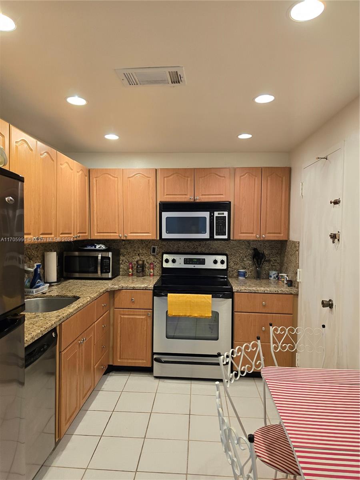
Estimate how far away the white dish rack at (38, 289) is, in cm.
249.9
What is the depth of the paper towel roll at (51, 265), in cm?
290.8
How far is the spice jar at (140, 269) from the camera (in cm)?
345.7
